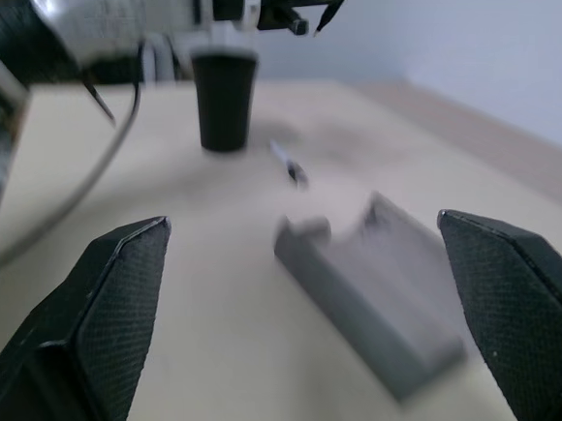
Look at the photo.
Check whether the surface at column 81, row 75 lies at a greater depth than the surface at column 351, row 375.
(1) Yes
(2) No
1

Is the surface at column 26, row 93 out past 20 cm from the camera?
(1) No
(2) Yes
2

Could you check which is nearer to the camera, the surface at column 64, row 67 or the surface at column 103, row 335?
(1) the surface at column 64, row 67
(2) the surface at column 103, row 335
2

